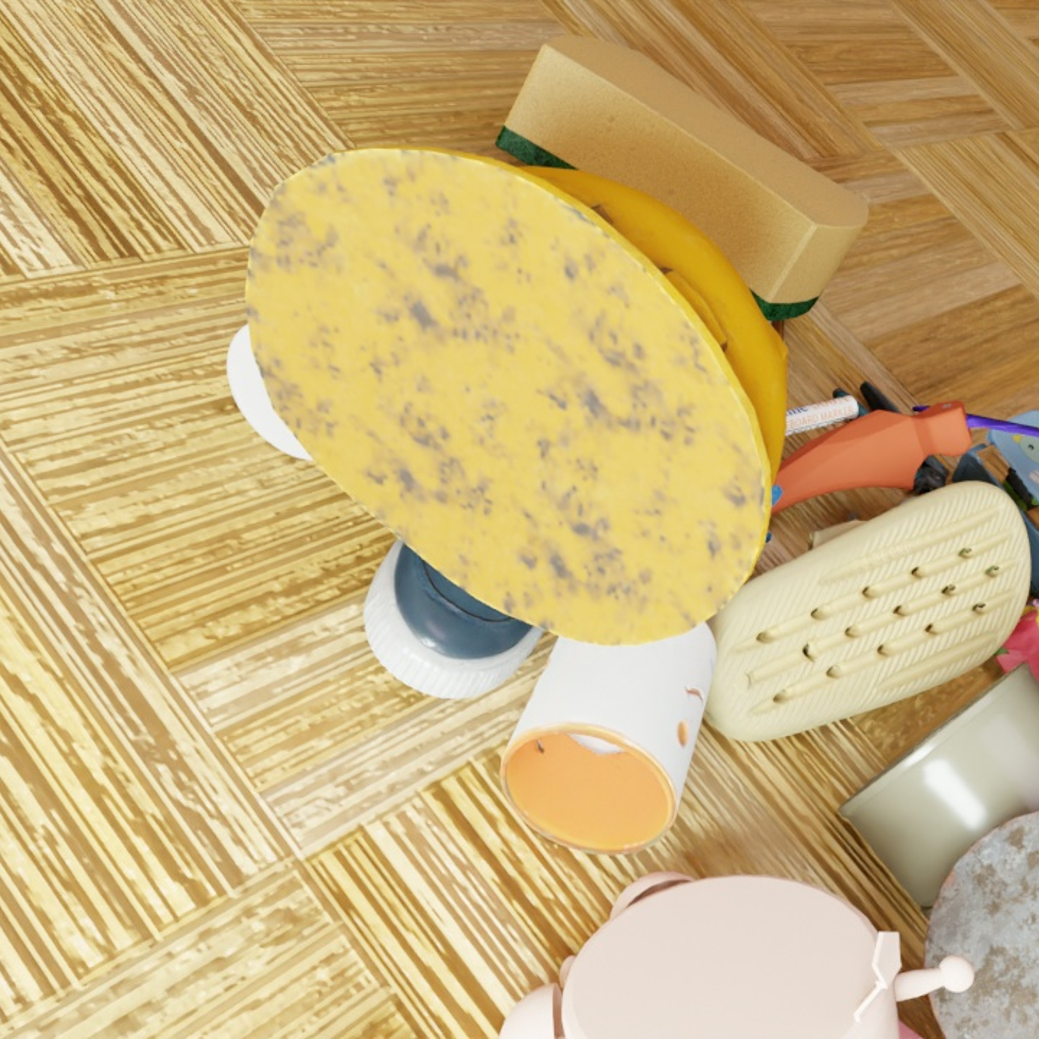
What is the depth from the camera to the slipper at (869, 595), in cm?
78.6
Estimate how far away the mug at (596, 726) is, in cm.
63.4
